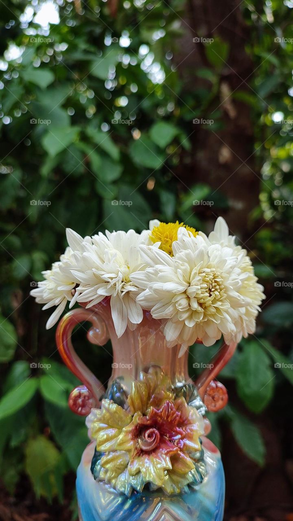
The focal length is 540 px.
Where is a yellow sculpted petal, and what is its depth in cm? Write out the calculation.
Location: (109, 425)
Opposite edges: (100, 450), (116, 403)
Apparent span = sqrt((116 - 100)^2 + (450 - 403)^2) = 50 px
True span ≈ 3.0 cm
Distance from the camera = focal length * true span / apparent span = 540 * 3.0 / 50 = 32.4 cm
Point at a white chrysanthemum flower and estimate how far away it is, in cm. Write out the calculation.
Location: (198, 290)
Opposite edges: (141, 255), (254, 316)
Apparent span = sqrt((254 - 141)^2 + (316 - 255)^2) = 128 px
True span ≈ 7.4 cm
Distance from the camera = focal length * true span / apparent span = 540 * 7.4 / 128 = 31.2 cm
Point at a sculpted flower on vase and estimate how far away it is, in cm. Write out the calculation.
Location: (148, 439)
Opposite edges: (141, 373), (156, 488)
Apparent span = sqrt((156 - 141)^2 + (488 - 373)^2) = 116 px
True span ≈ 6.9 cm
Distance from the camera = focal length * true span / apparent span = 540 * 6.9 / 116 = 32.1 cm
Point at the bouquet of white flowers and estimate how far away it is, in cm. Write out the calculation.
Location: (160, 281)
Opposite edges: (43, 272), (262, 292)
Apparent span = sqrt((262 - 43)^2 + (292 - 272)^2) = 220 px
True span ≈ 13.0 cm
Distance from the camera = focal length * true span / apparent span = 540 * 13.0 / 220 = 31.9 cm
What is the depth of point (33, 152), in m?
0.62
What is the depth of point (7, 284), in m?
0.62
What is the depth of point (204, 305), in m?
0.31
